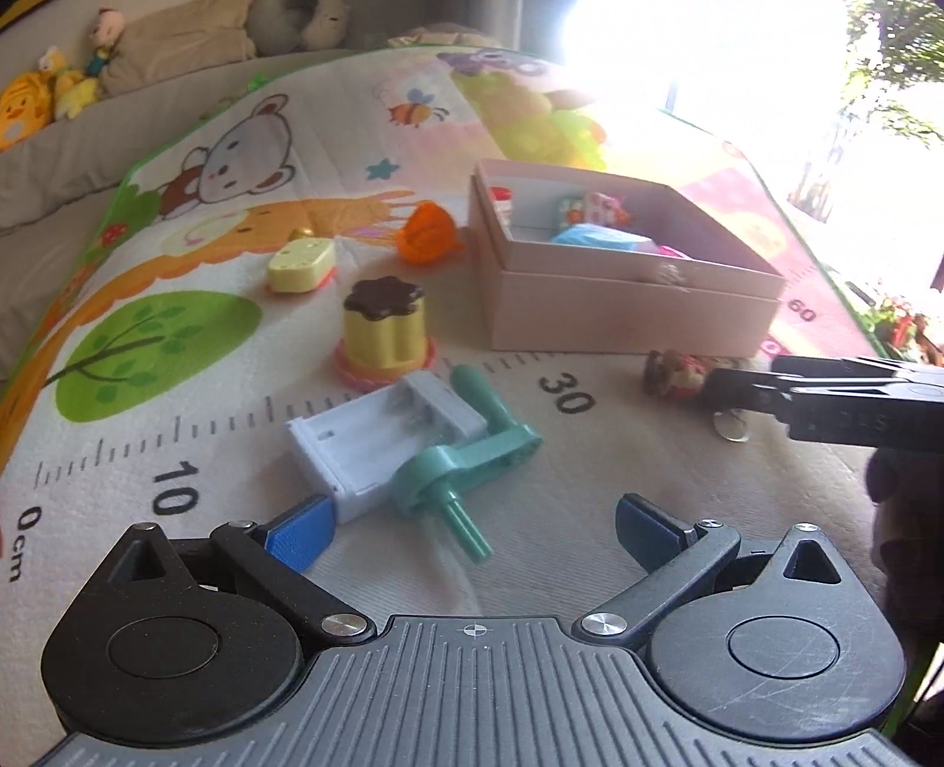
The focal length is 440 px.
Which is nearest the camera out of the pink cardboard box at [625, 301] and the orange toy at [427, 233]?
The pink cardboard box
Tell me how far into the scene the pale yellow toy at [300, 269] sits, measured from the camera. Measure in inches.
Approximately 10 in
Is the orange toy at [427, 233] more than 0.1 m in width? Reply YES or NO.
NO
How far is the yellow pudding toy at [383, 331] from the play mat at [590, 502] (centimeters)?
Approximately 12 cm
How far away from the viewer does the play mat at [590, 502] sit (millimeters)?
Approximately 183 mm
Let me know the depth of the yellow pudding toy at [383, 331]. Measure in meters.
Approximately 0.21 m
